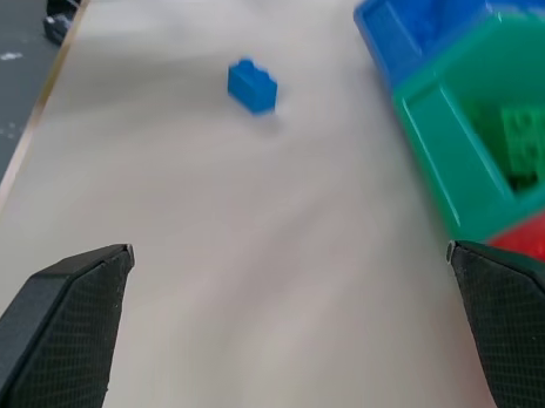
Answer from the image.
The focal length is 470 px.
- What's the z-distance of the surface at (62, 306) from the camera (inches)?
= 2.7
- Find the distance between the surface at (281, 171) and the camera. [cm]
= 24.5
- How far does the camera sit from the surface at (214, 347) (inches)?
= 6.6
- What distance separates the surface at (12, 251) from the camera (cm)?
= 18.9
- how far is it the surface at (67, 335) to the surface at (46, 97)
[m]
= 0.235
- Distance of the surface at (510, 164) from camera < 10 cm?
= No
